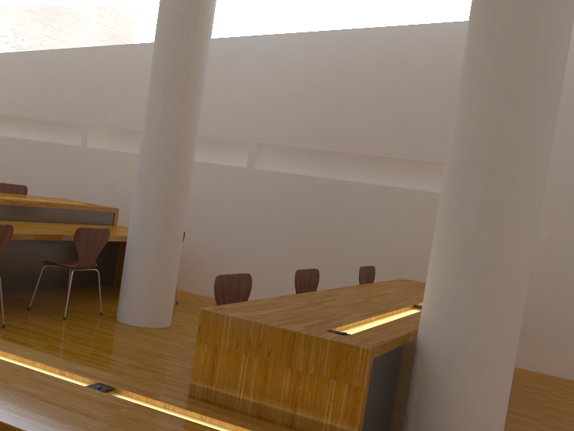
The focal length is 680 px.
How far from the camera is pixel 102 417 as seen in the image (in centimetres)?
245

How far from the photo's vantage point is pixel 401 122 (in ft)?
20.7

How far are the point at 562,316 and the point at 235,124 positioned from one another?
3594 mm

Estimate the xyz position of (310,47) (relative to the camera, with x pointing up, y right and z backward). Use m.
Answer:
(1.63, 0.23, -6.72)

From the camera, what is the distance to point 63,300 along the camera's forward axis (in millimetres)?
5736

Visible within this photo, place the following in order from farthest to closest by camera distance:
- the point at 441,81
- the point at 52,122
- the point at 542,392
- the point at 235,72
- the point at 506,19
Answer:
1. the point at 52,122
2. the point at 235,72
3. the point at 441,81
4. the point at 542,392
5. the point at 506,19

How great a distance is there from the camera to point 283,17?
275 inches

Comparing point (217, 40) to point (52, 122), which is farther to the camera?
point (52, 122)

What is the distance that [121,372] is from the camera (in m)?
3.86

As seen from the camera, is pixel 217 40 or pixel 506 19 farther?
pixel 217 40

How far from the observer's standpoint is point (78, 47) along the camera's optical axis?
8.12 meters

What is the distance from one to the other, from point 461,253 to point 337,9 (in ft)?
14.7

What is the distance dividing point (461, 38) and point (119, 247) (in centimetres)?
385

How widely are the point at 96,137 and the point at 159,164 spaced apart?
10.4 ft

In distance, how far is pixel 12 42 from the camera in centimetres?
857

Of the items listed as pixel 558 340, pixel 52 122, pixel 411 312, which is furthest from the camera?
pixel 52 122

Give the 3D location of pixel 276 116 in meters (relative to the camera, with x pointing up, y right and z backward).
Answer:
(0.99, -0.10, -6.84)

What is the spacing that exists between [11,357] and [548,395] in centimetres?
370

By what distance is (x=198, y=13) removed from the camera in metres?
5.14

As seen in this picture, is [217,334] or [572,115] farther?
[572,115]

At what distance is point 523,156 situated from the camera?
9.18 ft

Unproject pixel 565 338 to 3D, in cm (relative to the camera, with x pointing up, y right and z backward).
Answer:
(-101, 230, -563)

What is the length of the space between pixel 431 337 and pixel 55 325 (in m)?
2.93
